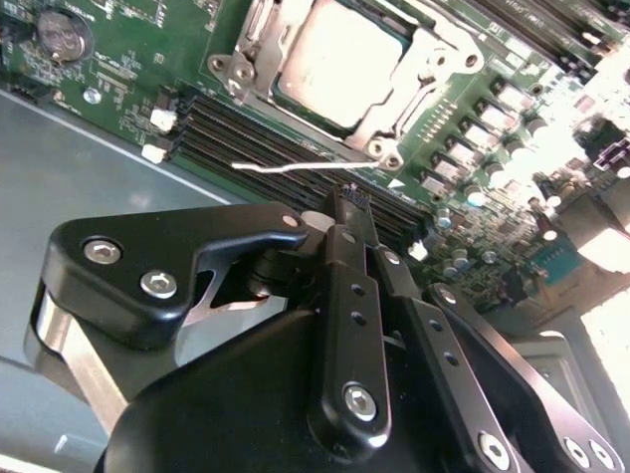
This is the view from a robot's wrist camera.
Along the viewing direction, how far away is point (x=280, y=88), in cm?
17.2 centimetres.
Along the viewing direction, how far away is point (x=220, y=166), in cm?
20.9 centimetres.
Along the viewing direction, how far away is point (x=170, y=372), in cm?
6.5 centimetres.
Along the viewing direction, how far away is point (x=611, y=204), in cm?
18.5 centimetres.
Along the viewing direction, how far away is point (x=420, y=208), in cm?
21.3 centimetres.
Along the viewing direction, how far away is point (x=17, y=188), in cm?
16.3 centimetres.
